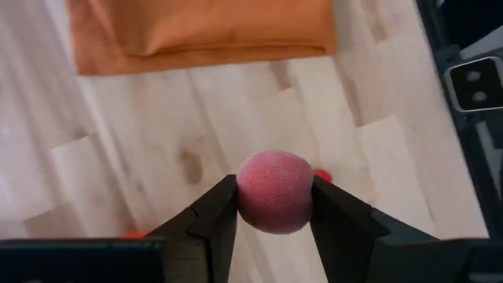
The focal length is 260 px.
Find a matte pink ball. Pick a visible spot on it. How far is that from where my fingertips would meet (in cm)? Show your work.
Where the fingertips would meet: pixel (276, 188), depth ≈ 11.0 cm
Matte pink ball: pixel (274, 192), depth ≈ 8.9 cm
Ahead = object depth - fingertip depth = 8.9 - 11.0 = -2.1 cm
Right of the fingertips ≈ -0.3 cm
Down from the fingertips ≈ -0.2 cm
Straight-line distance = sqrt(ahead^2 + right^2 + down^2) = sqrt((-2.1)^2 + (-0.3)^2 + (-0.2)^2) = 2.1 cm
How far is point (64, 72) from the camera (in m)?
0.216
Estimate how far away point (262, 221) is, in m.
0.091
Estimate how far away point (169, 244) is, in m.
0.037
